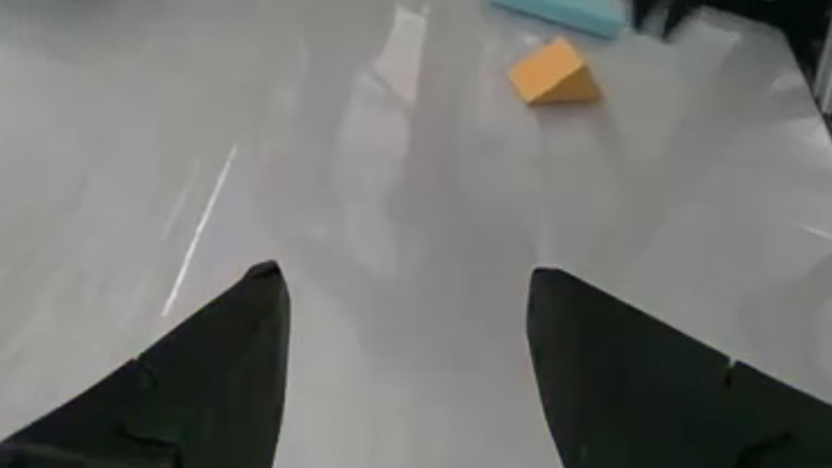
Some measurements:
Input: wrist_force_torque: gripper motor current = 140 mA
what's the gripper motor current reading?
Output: The gripper motor current reads 140 mA.
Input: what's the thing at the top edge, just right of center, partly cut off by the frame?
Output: a pale teal bar-shaped block
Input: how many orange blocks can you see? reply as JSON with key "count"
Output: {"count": 1}
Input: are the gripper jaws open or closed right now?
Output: The gripper jaws are open.
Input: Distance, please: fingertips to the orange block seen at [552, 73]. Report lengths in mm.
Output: ~362 millimetres
